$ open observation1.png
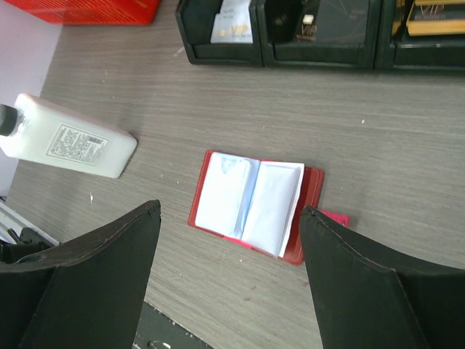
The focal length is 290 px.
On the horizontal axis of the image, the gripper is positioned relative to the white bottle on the right.
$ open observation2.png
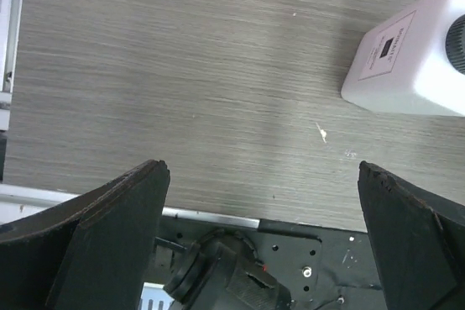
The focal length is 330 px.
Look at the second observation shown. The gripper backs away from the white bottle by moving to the left.
